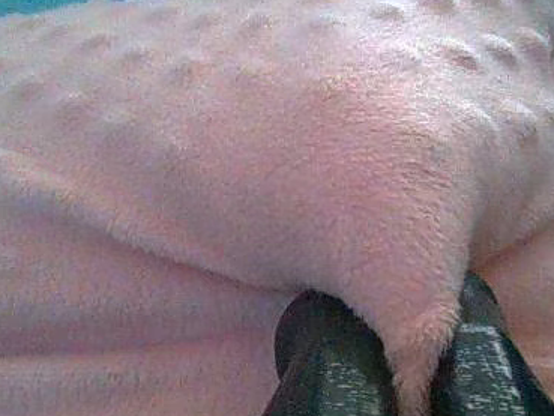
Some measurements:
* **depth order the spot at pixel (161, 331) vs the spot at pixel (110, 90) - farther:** The spot at pixel (110, 90)
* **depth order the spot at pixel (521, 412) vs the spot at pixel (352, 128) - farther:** The spot at pixel (352, 128)
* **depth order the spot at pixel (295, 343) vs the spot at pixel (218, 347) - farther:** The spot at pixel (218, 347)
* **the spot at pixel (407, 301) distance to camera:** 69 mm
